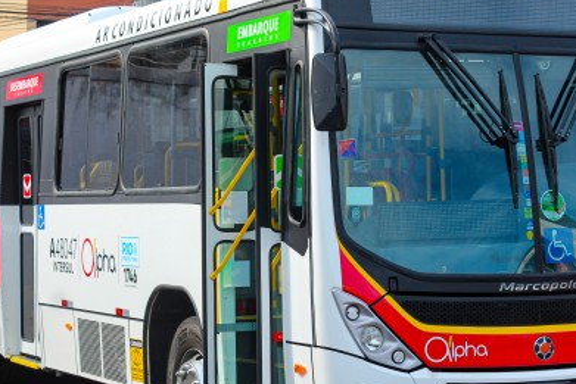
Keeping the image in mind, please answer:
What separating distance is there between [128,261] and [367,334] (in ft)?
10.3

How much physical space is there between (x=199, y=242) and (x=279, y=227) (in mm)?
1071

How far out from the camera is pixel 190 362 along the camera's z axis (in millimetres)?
9877

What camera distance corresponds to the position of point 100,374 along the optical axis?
444 inches

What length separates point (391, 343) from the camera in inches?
321

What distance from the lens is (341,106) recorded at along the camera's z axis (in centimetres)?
801

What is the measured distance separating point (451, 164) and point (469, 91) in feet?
1.42

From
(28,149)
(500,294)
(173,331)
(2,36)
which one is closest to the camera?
(500,294)

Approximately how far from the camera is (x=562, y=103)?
8.73 meters

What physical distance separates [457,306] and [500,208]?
64 centimetres

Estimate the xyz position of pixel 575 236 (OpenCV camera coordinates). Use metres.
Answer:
(1.65, 0.25, 8.63)

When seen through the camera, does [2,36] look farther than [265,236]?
Yes

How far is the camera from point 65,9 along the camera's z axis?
47.6 meters

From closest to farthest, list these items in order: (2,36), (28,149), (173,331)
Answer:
(173,331)
(28,149)
(2,36)

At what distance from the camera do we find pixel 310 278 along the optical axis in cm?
828

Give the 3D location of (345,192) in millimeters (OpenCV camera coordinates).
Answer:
(315, 0, 8279)

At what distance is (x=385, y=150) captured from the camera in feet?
27.4

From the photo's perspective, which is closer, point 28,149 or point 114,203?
point 114,203

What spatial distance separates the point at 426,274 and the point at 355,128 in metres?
0.90

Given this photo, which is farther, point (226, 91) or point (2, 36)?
point (2, 36)

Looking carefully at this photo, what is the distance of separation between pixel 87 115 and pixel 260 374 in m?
3.76

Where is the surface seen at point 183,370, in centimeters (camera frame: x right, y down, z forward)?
(-69, 118, 999)

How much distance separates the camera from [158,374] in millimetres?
10433
